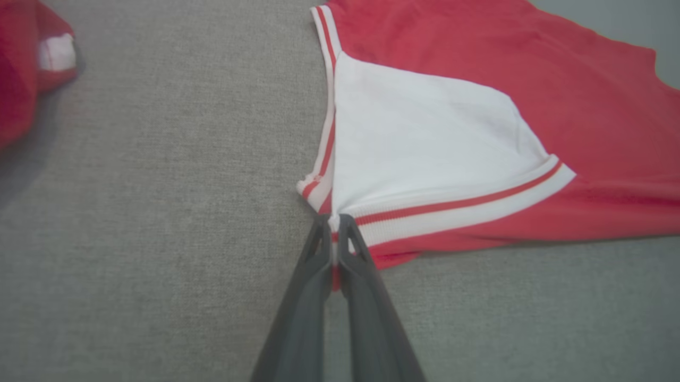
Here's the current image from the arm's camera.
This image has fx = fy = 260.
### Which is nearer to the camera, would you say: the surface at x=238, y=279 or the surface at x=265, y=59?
the surface at x=238, y=279

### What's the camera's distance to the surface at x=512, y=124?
17.2 centimeters

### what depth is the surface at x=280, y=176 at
13.3 centimeters

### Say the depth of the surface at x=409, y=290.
12.7 centimeters

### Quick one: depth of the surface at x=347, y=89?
16.2 centimeters

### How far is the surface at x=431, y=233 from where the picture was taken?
13.2 centimeters

